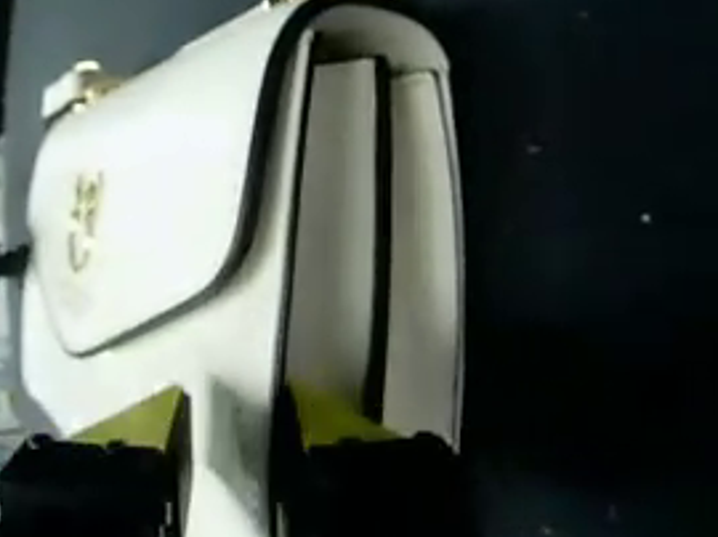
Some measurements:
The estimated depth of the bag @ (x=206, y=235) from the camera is 10.7 cm.
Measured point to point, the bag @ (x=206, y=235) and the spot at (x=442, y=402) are 6.3 cm apart.
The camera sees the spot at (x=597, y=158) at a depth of 9.9 cm.
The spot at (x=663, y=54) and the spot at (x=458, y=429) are 8.7 cm apart.
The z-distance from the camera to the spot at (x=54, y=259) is 18.5 cm.
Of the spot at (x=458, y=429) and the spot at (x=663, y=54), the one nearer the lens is the spot at (x=663, y=54).
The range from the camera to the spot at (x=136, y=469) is 8.0 cm.
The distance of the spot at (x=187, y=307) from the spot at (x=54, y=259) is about 10.3 cm.
